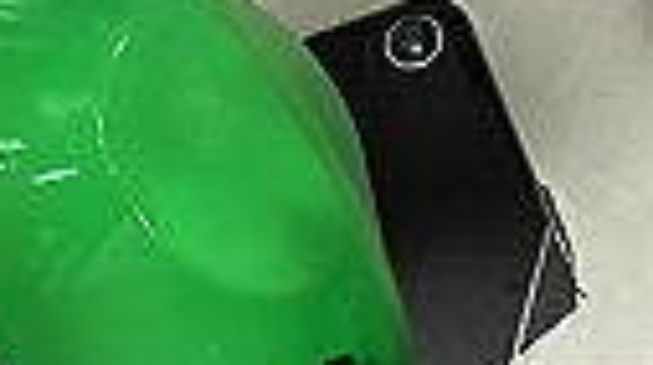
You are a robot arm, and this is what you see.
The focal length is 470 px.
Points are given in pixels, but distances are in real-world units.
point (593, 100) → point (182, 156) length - 65.6 centimetres
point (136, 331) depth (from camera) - 19.0 centimetres
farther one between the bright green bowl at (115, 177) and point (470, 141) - Point (470, 141)
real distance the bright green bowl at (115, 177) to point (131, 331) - 6.6 centimetres
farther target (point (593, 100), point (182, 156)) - Point (593, 100)
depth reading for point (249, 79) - 16.4 centimetres
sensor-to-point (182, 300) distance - 19.4 centimetres
